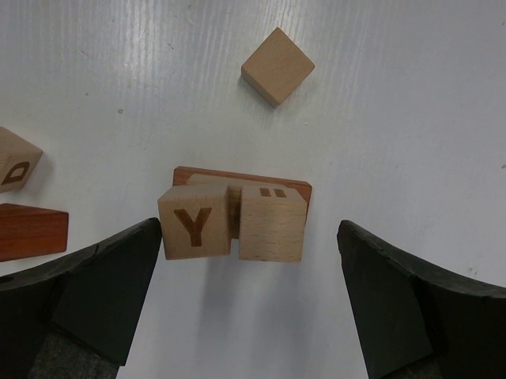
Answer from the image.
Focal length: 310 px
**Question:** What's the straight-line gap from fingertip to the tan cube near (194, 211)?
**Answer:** Something like 2.7cm.

